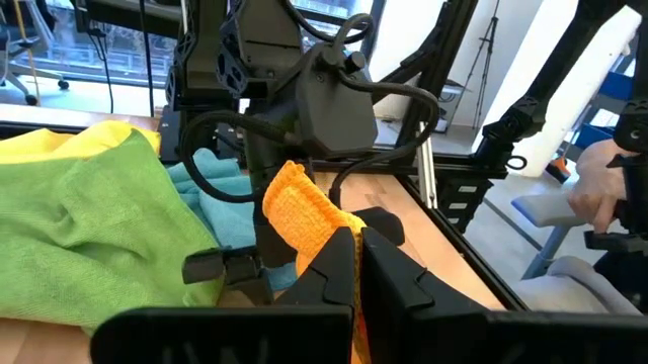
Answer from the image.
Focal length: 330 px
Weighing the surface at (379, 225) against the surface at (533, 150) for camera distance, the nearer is the surface at (379, 225).
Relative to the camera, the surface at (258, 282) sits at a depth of 28 centimeters.
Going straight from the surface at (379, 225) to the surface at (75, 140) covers 39 centimeters.
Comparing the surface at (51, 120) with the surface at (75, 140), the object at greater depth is the surface at (51, 120).
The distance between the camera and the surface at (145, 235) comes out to 32 centimeters.
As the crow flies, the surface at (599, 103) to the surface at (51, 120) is 307 centimeters.
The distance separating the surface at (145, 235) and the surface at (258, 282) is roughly 13 centimeters.
